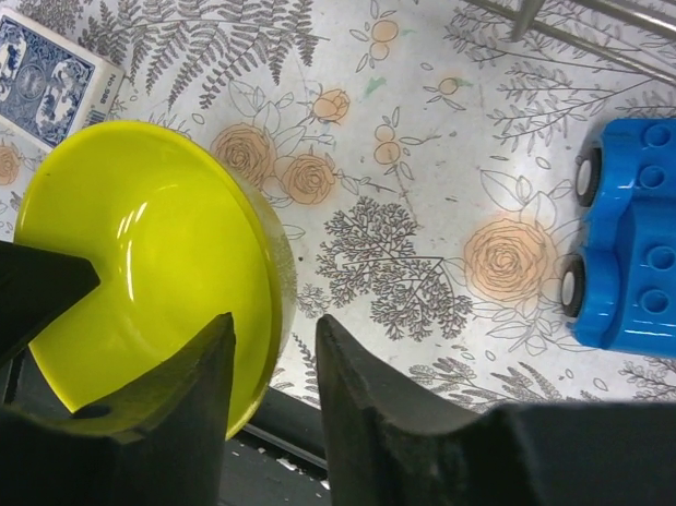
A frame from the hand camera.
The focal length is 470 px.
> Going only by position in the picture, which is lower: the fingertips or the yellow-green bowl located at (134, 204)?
the fingertips
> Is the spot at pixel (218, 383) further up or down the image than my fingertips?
down
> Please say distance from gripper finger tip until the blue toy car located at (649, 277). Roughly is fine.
14 centimeters
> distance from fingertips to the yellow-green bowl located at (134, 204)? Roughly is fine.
8 centimeters
